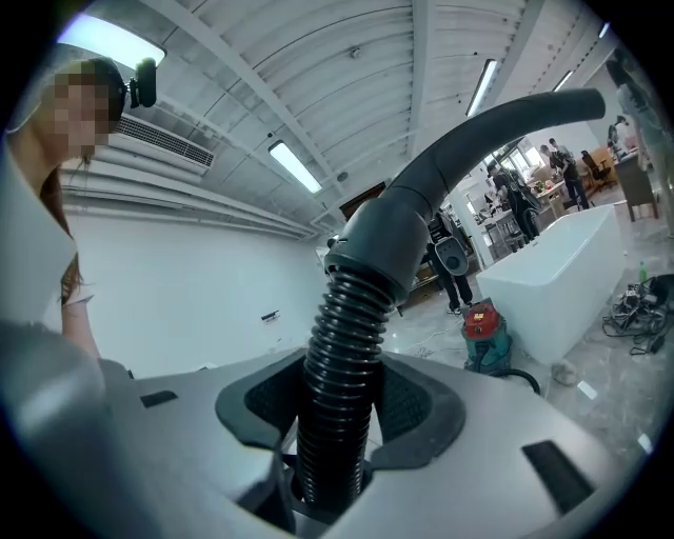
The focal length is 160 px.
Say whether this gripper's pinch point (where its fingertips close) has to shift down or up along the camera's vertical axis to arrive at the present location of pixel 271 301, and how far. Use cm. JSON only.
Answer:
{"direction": "down", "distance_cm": 39.5}

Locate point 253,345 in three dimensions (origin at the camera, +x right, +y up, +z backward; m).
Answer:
(-1.030, -0.876, -1.659)

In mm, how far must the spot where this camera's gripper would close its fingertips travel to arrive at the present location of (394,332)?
2484

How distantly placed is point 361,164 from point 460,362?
3.383 m

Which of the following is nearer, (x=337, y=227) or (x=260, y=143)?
(x=260, y=143)

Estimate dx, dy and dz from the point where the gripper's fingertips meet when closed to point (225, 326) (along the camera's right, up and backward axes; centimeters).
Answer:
(-124.0, -54.5, -136.8)

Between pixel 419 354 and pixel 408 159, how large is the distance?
360.5cm

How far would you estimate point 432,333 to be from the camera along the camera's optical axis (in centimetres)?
170.5

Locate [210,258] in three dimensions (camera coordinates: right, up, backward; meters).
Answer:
(-1.599, 0.169, -1.641)

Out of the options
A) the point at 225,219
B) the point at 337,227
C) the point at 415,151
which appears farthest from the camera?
the point at 337,227

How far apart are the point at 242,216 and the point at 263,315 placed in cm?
145.1

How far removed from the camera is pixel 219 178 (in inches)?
61.98

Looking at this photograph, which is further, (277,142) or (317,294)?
(317,294)

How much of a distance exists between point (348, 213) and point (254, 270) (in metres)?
2.765

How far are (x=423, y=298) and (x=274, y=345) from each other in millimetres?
2738

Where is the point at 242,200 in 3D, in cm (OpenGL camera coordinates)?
(-155.3, 114.5, -218.8)

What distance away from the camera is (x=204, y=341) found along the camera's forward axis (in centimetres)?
119.3

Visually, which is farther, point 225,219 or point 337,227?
point 337,227

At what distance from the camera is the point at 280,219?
8.862 ft

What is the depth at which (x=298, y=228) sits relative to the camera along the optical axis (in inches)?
137.44

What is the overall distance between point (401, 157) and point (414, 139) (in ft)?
2.113

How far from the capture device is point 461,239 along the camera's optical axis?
2.967m

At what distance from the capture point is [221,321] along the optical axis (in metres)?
1.457

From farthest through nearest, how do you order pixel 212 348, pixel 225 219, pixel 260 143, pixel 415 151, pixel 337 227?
pixel 337 227 → pixel 415 151 → pixel 225 219 → pixel 260 143 → pixel 212 348

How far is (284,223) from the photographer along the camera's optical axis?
9.879 ft

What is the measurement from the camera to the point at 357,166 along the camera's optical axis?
2.772 meters

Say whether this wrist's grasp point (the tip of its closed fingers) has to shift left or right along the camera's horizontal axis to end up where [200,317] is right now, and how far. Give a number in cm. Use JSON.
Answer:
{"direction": "left", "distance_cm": 139.3}
